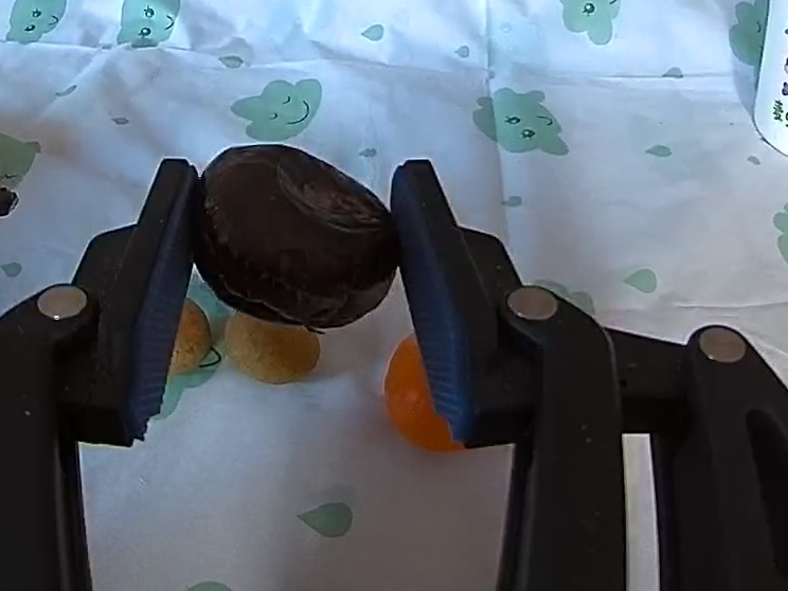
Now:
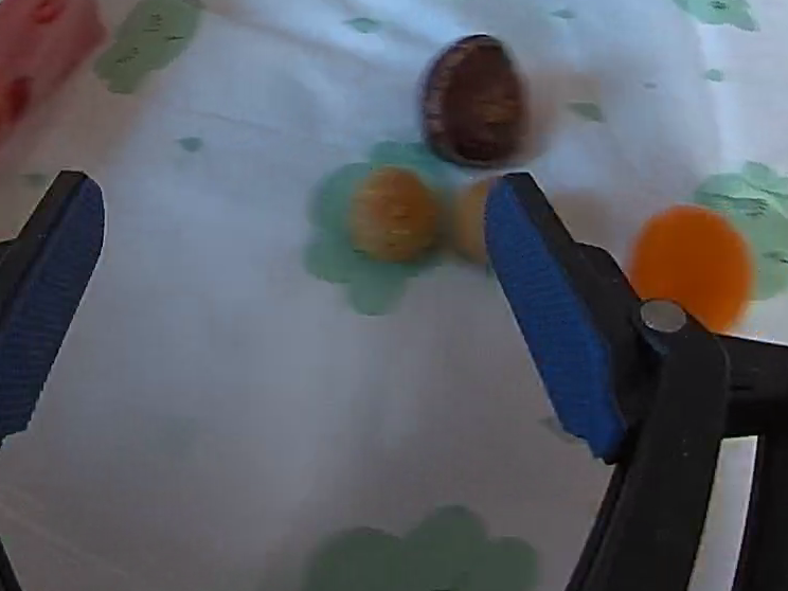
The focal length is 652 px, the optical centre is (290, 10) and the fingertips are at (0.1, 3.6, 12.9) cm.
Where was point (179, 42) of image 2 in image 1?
[13, 181]
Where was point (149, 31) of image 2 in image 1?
out of view
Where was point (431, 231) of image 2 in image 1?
[208, 351]
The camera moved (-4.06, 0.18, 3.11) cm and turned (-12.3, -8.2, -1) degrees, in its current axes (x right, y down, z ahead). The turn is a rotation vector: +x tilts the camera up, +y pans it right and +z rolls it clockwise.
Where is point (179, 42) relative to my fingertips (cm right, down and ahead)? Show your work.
In image 1: (13, 181)
Lens distortion: too large to triangulate
Depth ≈ 26.8 cm
Right of the camera = (x - centre x) * depth / focal length = (179 - 290) * 26.8 / 652 = -4.6 cm
Down from the camera = (y - centre y) * depth / focal length = (42 - 10) * 26.8 / 652 = 1.3 cm
Offset = (right, down, depth) - fingertips = (-4.6, 1.3, 26.8) - (0.1, 3.6, 12.9) = (-4.7, -2.3, 13.9) cm
Would the fingertips close on that exact spot? no
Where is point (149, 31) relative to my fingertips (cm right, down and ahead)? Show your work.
In image 1: out of view, so can't triangulate
Depth ≈ 27.8 cm
Right of the camera = (x - centre x) * depth / focal length = (149 - 290) * 27.8 / 652 = -6.0 cm
Down from the camera = (y - centre y) * depth / focal length = (31 - 10) * 27.8 / 652 = 0.9 cm
Offset = (right, down, depth) - fingertips = (-6.0, 0.9, 27.8) - (0.1, 3.6, 12.9) = (-6.1, -2.7, 14.9) cm
Would the fingertips close on that exact spot? no
